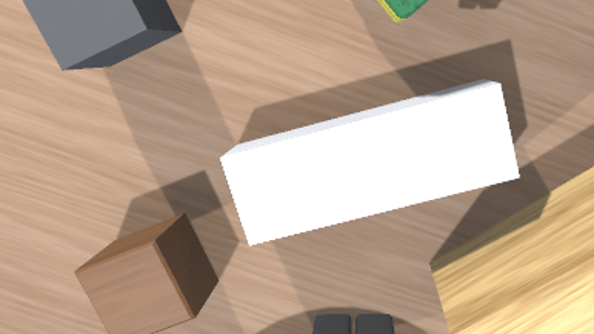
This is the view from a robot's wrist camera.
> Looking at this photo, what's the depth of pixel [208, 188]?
Depth: 223mm.
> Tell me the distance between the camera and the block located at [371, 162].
The camera is 185mm from the block located at [371, 162].
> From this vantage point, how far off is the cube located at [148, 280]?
That's 198mm.
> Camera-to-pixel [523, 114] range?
198mm or so.
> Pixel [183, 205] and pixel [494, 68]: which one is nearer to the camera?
The nearer one is pixel [494, 68].
